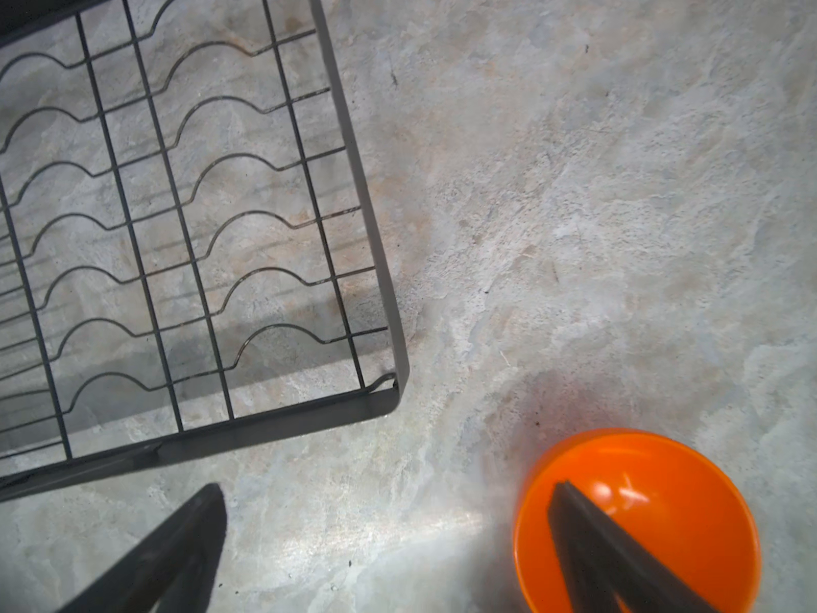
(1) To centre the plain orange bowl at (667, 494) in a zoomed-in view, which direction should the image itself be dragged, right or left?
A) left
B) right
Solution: A
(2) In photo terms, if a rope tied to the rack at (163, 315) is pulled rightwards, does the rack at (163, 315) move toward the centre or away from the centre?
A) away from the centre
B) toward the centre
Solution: B
